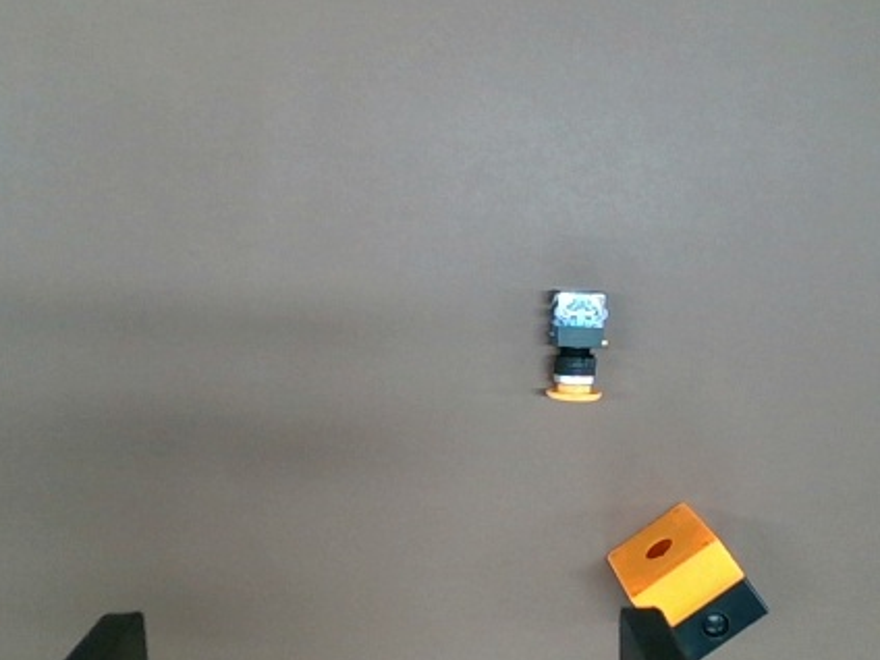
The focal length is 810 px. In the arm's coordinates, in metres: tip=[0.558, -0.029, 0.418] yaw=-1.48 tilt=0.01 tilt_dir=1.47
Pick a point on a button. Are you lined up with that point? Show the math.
Button: pixel (578, 347)
Spot straight below the gripper: (420, 347)
Gap right in the image ≈ 0.109 m
Gap up in the image ≈ 0.002 m
Image right, in the arm's axes = (cos(yaw), sin(yaw)) = (cos(-1.48), sin(-1.48)) = (0.091, -0.996)
Image up, in the arm's axes = (-sin(yaw), cos(yaw)) = (0.996, 0.091)
Move = gap right × image right + gap up × image up = 0.109 × (0.091, -0.996) + 0.002 × (0.996, 0.091) = (0.012, -0.108) m
Target = tip + move = (0.558, -0.029) + (0.012, -0.108) = (0.570, -0.137) m
Distance to move = √(0.012² + (-0.108)²) = 0.109 m
Lined up (within 0.02 m)? 0.109 ≥ 0.02, so no
